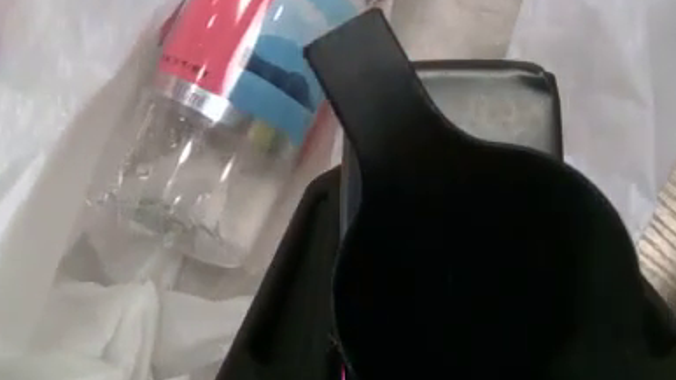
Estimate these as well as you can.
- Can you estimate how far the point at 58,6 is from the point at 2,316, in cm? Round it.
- 9 centimeters.
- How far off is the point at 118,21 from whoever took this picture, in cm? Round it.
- 18 centimeters.
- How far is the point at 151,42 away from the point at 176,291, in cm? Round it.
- 8 centimeters.
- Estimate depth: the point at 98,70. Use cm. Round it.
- 18 centimeters.
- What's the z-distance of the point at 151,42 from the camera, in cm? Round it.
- 19 centimeters.
